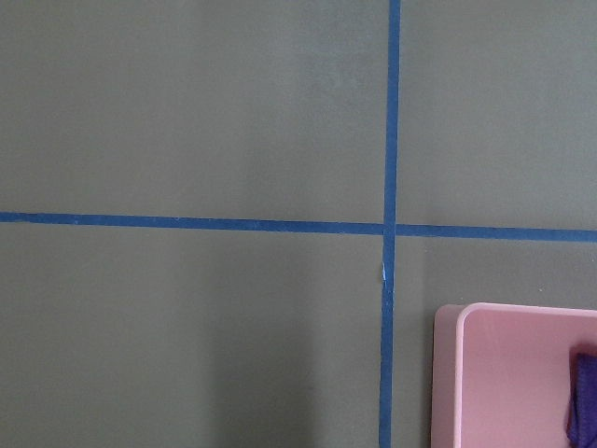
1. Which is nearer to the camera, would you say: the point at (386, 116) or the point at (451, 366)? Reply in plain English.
The point at (451, 366), by the look of it.
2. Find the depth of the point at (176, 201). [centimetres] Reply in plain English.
It's 40.0 centimetres away.
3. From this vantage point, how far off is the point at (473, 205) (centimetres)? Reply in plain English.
Its depth is about 37.9 centimetres.
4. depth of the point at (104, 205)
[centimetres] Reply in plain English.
Maybe 40.5 centimetres.
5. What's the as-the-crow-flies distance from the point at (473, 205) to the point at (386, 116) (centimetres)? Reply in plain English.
That's roughly 11.1 centimetres.
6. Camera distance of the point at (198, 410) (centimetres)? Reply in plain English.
37.9 centimetres or so.
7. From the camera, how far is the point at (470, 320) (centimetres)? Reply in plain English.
Depth: 36.6 centimetres.
